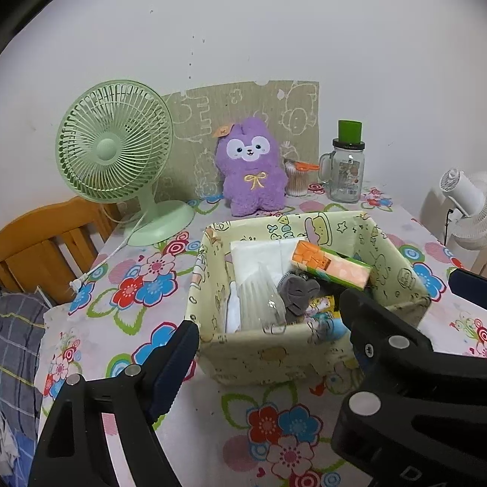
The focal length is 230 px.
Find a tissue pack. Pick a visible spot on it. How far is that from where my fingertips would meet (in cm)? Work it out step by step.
Where the fingertips would meet: pixel (273, 322), depth ~ 13.1 cm
Tissue pack: pixel (332, 263), depth ~ 20.4 cm
Ahead = object depth - fingertip depth = 20.4 - 13.1 = 7.3 cm
Right of the fingertips ~ 5.3 cm
Down from the fingertips ~ -3.3 cm
Total distance = sqrt(ahead**2 + right**2 + down**2) = sqrt(7.3**2 + 5.3**2 + (-3.3)**2) = 9.6 cm
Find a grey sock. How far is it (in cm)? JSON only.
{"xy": [298, 296], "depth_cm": 20.9}
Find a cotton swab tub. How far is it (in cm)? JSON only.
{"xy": [298, 180], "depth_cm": 51.4}
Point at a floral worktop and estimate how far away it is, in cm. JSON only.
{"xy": [291, 423], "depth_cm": 17.7}
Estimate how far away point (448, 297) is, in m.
0.274
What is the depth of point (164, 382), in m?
0.069
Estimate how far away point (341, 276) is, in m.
0.201
